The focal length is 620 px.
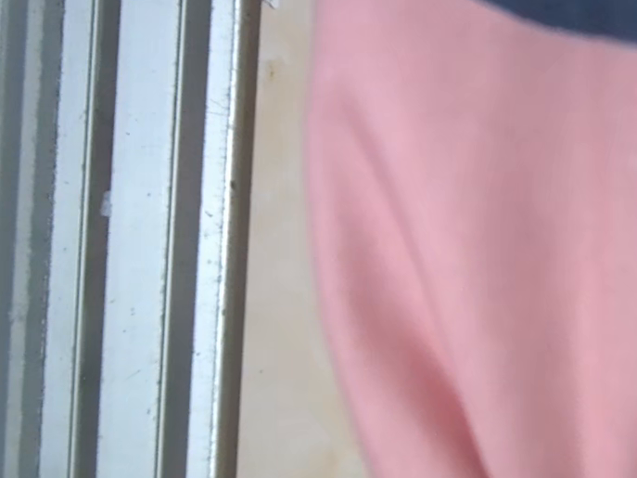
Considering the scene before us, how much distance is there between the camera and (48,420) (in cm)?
21.1

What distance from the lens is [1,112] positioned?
0.738 ft

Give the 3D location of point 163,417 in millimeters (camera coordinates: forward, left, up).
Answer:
(189, 37, -44)

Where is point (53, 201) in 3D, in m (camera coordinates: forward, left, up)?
(0.213, 0.068, 0.009)

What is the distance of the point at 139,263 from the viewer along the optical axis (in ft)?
0.641

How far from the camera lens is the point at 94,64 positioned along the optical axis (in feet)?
0.675

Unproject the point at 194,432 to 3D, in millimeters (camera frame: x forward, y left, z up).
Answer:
(183, 29, -47)

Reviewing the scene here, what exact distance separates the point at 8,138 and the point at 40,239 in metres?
0.030

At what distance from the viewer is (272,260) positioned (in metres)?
0.172

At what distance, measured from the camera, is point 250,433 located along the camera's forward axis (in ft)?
0.570

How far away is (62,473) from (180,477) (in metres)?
0.040

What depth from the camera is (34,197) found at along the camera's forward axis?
0.217 metres

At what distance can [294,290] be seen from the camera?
16.7cm

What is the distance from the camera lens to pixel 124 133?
0.199m
